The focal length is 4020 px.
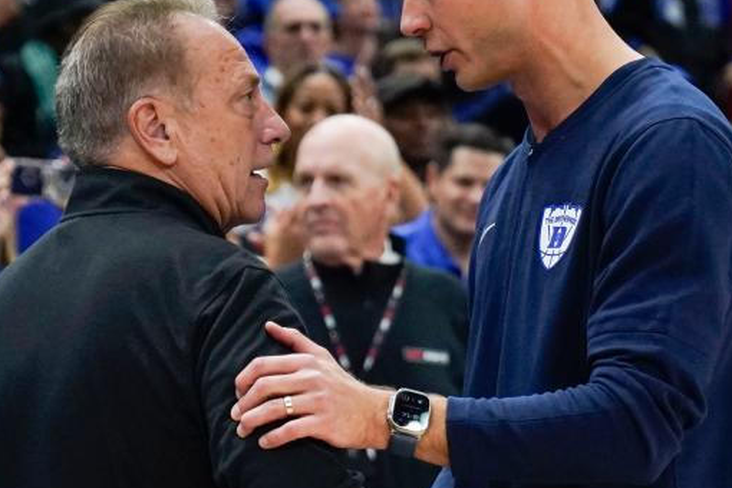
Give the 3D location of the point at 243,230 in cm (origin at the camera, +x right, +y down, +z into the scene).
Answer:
(-42, -5, 1369)

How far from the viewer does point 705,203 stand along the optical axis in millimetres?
5797

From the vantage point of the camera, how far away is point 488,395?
6.38 m

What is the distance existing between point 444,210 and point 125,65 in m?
7.90

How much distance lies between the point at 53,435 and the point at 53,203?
7.18 metres

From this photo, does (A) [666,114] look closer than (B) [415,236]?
Yes

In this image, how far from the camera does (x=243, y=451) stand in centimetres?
540

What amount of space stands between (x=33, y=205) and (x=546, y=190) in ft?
23.8

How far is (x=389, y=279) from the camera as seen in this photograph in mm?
12008

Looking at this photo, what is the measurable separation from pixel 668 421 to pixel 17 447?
3.03ft

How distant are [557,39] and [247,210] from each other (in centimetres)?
57

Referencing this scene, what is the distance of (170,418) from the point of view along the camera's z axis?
5568 mm

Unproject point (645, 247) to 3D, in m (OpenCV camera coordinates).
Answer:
(0.40, 0.01, 5.75)

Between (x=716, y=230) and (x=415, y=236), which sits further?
(x=415, y=236)

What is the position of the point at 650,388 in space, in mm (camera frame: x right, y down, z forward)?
(398, 202, 5623)

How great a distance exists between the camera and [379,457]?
11335 mm

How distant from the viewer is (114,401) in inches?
220

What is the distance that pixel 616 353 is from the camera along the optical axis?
5709 millimetres

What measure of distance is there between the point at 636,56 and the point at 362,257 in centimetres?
560

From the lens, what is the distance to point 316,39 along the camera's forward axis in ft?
59.5

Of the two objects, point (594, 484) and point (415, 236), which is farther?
point (415, 236)
